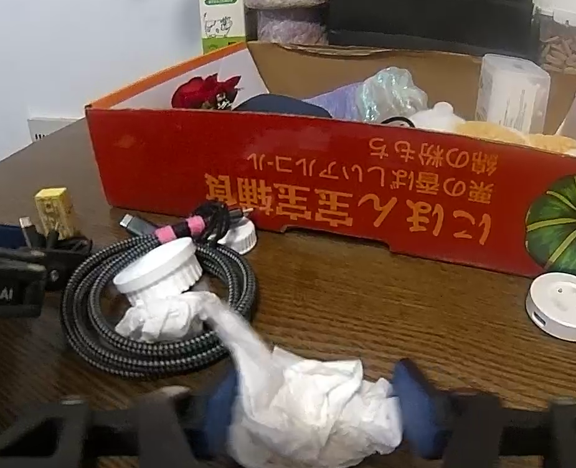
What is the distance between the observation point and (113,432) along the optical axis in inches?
3.21

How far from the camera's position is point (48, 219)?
0.27m

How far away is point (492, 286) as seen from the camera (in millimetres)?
211

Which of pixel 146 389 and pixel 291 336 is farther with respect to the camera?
pixel 291 336

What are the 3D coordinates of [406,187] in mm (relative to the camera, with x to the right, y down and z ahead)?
(56, -22, 213)

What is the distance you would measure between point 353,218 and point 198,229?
0.08m

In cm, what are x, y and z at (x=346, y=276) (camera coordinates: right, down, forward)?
(2.9, 2.1, 22.5)

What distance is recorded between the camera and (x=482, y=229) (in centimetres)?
20.9

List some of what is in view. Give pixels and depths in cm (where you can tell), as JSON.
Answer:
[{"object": "braided cable coil", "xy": [167, 356]}, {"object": "round white disc", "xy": [566, 307], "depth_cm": 18.0}, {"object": "crumpled white tissue", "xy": [319, 425], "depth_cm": 11.6}]

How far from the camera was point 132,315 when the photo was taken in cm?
18.6

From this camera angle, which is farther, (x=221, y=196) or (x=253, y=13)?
(x=253, y=13)

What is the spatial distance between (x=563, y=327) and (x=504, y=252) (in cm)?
5.1

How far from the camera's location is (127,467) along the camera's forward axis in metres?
0.14

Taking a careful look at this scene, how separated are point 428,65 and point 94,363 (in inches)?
14.15

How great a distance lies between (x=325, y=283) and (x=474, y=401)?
136mm

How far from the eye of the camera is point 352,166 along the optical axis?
0.714 feet

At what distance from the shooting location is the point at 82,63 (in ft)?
3.23
